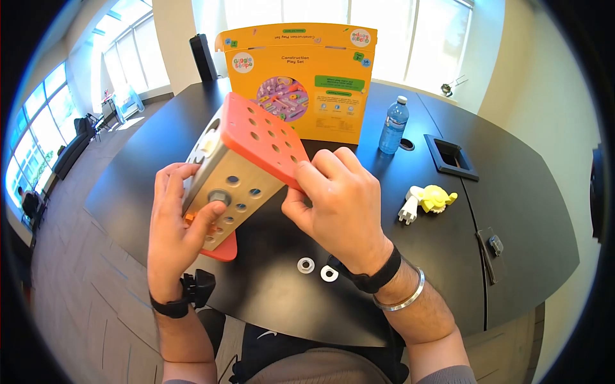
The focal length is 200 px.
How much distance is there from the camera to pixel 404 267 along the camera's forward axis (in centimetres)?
20.9

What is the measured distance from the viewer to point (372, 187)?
202mm

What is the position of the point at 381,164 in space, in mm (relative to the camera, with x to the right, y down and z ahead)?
(233, -88, 572)

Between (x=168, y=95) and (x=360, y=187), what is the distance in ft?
9.56

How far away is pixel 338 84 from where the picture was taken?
45.0 cm

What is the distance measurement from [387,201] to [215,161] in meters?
0.42

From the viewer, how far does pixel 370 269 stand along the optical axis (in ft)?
0.66

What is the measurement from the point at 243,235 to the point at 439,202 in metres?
0.49

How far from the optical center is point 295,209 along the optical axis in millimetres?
229

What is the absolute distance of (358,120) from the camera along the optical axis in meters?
0.53

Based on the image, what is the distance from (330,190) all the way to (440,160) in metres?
0.58

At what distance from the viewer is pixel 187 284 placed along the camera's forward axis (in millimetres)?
222

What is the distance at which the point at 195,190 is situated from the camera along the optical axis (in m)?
0.23

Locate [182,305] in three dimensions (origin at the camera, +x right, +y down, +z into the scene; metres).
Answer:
(-0.170, 0.155, 0.201)

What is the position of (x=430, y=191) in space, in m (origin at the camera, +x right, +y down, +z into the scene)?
(0.322, -0.005, 0.438)

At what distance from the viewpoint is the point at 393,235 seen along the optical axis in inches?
16.44
